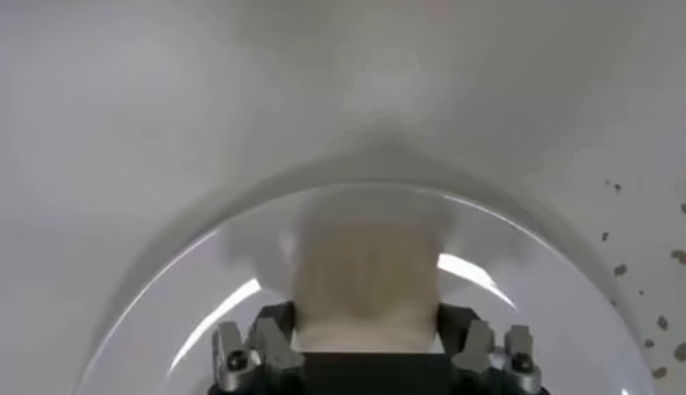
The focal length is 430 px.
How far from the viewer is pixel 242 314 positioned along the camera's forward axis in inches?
9.06

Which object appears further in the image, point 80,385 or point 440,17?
point 440,17

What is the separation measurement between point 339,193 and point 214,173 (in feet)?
0.250

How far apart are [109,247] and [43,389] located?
84 mm

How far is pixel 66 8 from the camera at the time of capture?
25.4 centimetres

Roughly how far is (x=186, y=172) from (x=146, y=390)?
0.391 feet

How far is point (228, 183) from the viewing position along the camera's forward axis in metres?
0.249

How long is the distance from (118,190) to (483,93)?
0.222 m

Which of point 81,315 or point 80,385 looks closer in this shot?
point 80,385

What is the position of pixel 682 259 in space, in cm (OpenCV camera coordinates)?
(20.7, 3.8, 25.8)

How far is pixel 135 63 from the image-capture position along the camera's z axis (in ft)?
0.830

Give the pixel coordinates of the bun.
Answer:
(360, 282)

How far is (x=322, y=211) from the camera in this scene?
0.748ft

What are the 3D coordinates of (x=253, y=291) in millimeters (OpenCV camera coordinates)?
(-48, 51, 231)

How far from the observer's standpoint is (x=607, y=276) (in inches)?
10.02

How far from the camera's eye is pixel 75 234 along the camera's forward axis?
242mm

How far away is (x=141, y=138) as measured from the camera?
249mm

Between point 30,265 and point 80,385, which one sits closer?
point 80,385
